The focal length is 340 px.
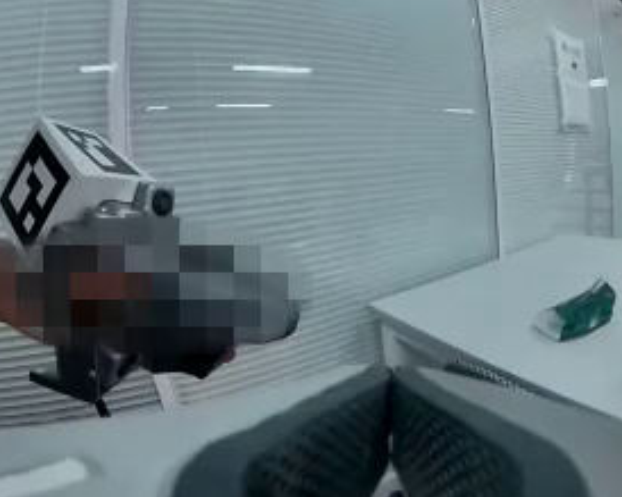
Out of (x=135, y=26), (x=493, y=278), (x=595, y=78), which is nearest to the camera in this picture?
(x=135, y=26)

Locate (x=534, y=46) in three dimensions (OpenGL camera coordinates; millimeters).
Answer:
(944, 875, -1109)

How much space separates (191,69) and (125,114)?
17.6cm

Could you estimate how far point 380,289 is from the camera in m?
0.978

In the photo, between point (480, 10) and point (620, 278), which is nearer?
point (620, 278)

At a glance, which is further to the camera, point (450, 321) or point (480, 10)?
point (480, 10)

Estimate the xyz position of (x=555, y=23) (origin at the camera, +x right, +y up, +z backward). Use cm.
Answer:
(114.9, 109.0, -115.8)

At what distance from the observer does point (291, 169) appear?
840 millimetres

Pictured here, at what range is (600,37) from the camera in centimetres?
134.9

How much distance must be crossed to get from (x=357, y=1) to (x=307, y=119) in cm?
39.9

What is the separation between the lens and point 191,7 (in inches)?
27.28

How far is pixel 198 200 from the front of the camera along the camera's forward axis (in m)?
0.777

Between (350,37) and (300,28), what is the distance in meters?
0.147

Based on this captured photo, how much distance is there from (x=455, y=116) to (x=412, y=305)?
2.078ft

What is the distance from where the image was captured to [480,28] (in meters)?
0.988

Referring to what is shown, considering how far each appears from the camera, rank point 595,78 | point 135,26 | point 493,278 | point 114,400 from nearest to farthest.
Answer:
point 135,26 → point 114,400 → point 493,278 → point 595,78

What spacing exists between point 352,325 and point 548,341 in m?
0.525

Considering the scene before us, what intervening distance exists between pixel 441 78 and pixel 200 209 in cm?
82.6

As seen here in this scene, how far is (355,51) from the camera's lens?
84.6 centimetres

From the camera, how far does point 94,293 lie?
174mm

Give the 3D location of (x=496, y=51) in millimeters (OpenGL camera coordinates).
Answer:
(678, 748, -1028)

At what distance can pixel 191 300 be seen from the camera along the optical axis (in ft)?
0.556

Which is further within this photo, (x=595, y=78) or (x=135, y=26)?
(x=595, y=78)
